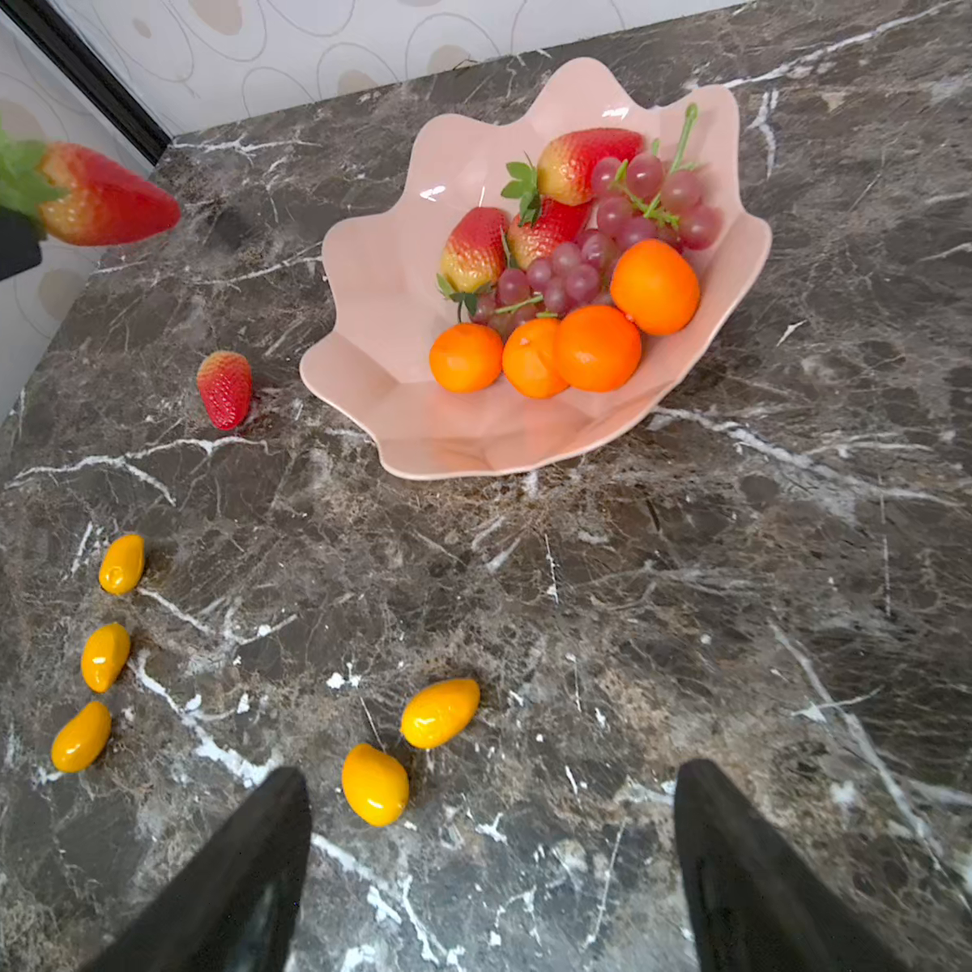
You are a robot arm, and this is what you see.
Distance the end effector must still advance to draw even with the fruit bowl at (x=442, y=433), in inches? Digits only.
8.5

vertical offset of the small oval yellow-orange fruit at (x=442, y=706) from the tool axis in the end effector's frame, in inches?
down by 4.4

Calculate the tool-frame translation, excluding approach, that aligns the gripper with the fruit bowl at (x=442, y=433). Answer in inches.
left by 1.0, down by 1.0

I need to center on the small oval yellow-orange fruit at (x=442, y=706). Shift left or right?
left

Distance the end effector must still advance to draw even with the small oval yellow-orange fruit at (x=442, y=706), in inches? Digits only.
4.6

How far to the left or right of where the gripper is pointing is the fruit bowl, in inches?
left by 1.0

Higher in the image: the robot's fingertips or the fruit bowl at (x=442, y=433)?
the fruit bowl at (x=442, y=433)

